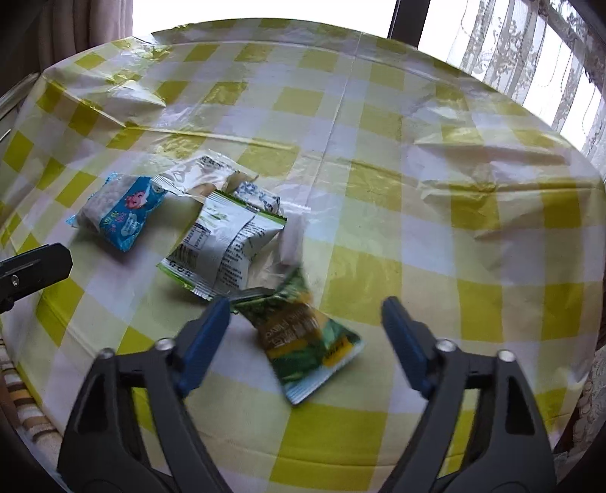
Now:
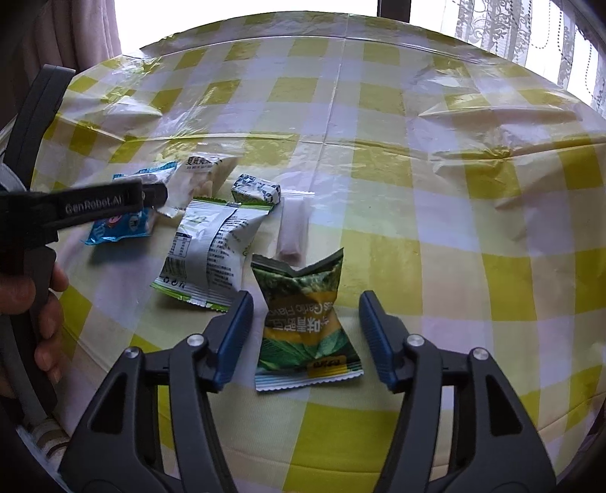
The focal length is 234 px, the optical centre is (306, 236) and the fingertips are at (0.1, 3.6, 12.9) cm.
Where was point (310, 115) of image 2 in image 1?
[312, 130]
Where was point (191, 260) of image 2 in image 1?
[206, 255]
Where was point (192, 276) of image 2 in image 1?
[202, 269]
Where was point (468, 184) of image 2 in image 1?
[452, 214]
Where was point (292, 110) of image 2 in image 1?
[295, 122]
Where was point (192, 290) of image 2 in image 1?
[198, 281]
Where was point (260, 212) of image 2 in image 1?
[276, 224]
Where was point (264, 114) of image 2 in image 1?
[268, 122]
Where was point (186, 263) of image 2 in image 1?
[200, 256]
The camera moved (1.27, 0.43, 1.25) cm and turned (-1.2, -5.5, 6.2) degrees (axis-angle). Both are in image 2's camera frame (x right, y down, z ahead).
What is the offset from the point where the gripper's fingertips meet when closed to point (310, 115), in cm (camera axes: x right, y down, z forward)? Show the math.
Match in image 1: (312, 130)
Lens distortion: too large to triangulate
Estimated depth ≈ 23.4 cm
Right of the camera ≈ 0.4 cm
Down from the camera ≈ -13.3 cm
Offset = (right, down, depth) - fingertips = (0.4, -13.3, 23.4) - (0.1, 3.6, 12.9) = (0.3, -16.9, 10.5) cm
Between the fingers? no
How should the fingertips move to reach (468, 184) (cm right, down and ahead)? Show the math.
Match in image 1: (452, 214)
Lens distortion: too large to triangulate
Estimated depth ≈ 17.5 cm
Right of the camera ≈ 15.0 cm
Down from the camera ≈ -4.8 cm
Offset = (right, down, depth) - fingertips = (15.0, -4.8, 17.5) - (0.1, 3.6, 12.9) = (14.9, -8.4, 4.6) cm
Between the fingers? no
